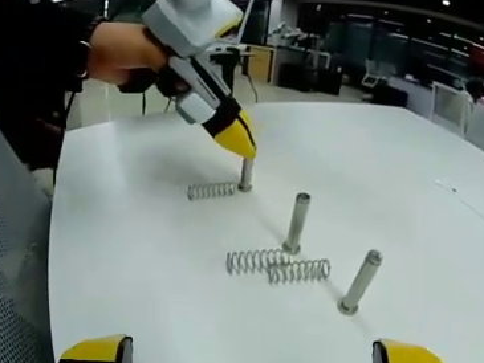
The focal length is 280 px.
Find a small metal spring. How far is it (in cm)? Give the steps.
Position in the image: (240, 261)
Edge pixels: (225, 263), (289, 258)
Apparent size = sqrt((289 - 225)^2 + (263 - 258)^2) = 64 px
Actual size ≈ 5.6 cm
Depth = focal length * actual size / apparent size = 280 * 5.6 / 64 = 24.5 cm
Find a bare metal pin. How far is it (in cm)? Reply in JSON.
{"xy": [349, 302], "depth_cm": 19.9}
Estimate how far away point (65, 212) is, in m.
0.271
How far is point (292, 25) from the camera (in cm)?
449.3
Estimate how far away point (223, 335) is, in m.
0.181
